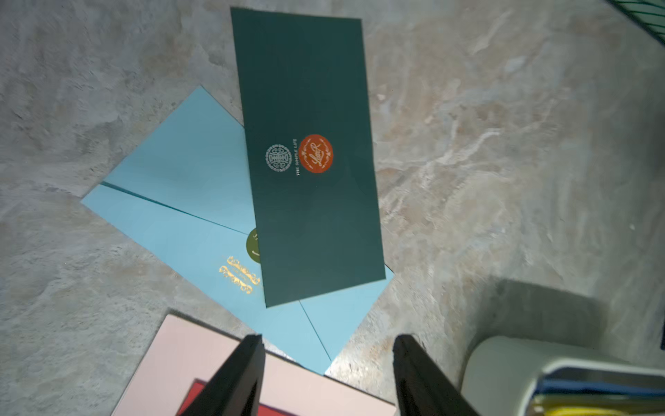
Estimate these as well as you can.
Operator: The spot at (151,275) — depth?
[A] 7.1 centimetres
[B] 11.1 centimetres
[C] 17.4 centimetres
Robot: C
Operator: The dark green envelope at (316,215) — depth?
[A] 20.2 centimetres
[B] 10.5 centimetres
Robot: A
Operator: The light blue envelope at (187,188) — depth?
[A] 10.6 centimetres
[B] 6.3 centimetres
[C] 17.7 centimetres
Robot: C
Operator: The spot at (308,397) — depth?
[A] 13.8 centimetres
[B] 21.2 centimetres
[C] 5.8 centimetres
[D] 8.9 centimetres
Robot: B
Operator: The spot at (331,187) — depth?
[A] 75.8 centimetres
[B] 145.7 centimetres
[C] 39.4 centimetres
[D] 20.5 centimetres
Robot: D
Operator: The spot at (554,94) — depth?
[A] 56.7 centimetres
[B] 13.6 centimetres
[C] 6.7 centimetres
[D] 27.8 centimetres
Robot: D
